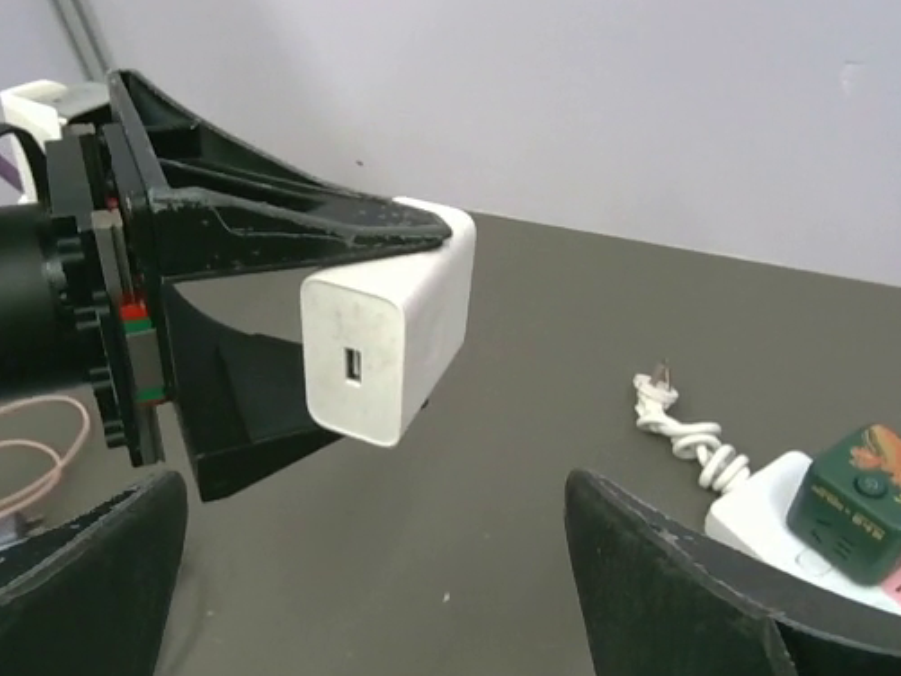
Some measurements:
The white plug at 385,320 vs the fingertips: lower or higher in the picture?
Higher.
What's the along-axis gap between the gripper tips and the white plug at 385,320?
2.0 inches.
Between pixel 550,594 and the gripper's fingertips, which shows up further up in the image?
The gripper's fingertips.
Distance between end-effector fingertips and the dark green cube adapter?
12.8 inches.
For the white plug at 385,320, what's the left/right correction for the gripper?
Right 0.1 inches.
